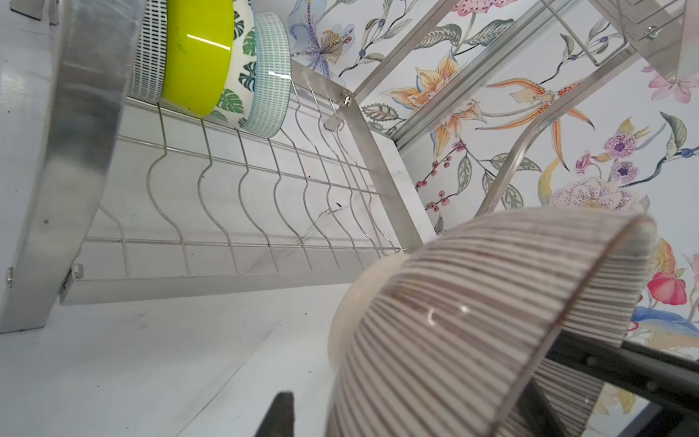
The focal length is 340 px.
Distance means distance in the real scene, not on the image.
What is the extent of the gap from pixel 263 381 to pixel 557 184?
1.882 feet

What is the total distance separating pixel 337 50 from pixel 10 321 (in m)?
0.555

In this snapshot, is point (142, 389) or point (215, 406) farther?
point (215, 406)

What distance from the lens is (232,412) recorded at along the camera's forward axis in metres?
0.246

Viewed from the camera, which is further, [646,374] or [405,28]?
[405,28]

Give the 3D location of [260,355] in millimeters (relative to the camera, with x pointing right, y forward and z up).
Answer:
(-74, 284, -106)

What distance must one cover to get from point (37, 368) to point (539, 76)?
0.772 metres

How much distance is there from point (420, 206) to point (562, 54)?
13.87 inches

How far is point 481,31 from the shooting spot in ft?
2.157

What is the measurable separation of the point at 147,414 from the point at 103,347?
0.048 meters

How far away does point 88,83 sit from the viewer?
0.108 metres

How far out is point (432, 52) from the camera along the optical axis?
66.3 cm

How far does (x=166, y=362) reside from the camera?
0.758 feet

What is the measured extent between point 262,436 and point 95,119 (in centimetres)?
10.9

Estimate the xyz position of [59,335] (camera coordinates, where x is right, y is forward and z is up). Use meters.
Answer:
(-0.173, 0.199, -0.065)

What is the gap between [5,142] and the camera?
0.229 m

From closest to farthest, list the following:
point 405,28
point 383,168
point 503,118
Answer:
point 383,168, point 405,28, point 503,118

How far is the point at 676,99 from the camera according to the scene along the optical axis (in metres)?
0.523

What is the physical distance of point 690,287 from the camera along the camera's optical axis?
0.494 m

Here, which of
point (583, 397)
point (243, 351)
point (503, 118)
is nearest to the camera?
point (583, 397)

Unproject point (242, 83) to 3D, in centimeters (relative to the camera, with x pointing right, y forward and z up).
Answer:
(-8.9, 28.3, 10.5)

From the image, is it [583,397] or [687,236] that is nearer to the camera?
[583,397]

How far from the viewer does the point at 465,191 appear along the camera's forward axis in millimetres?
720
